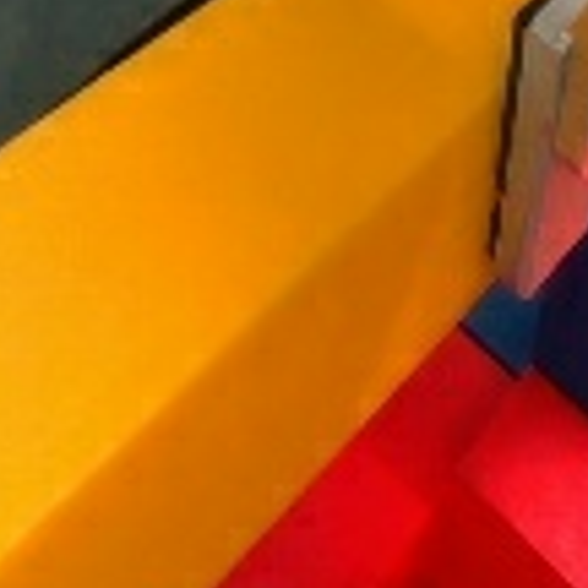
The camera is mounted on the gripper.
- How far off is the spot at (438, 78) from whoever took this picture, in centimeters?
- 11.3 centimeters
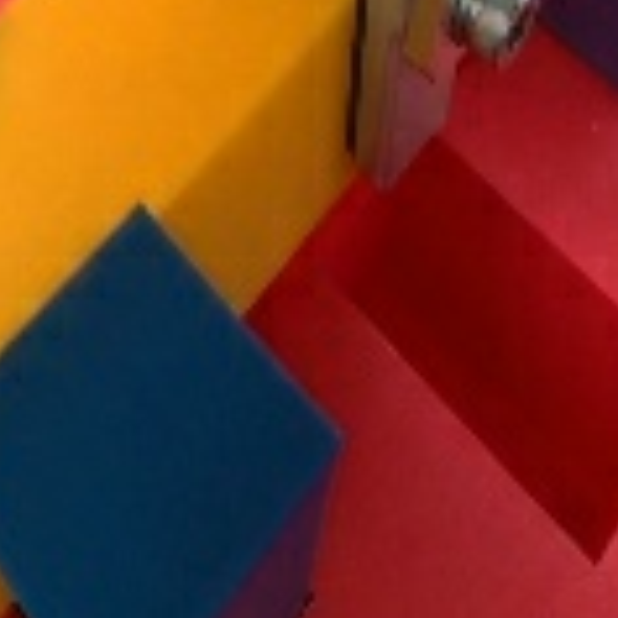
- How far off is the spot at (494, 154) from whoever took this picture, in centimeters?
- 16.4 centimeters
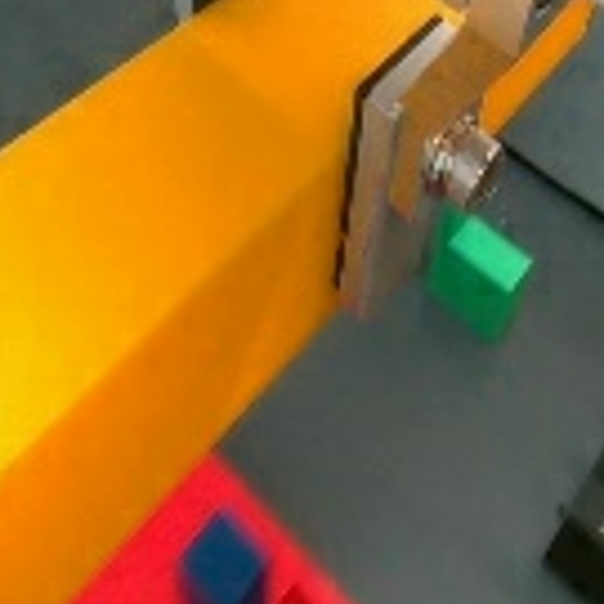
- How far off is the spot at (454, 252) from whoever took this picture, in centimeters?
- 50.3 centimeters
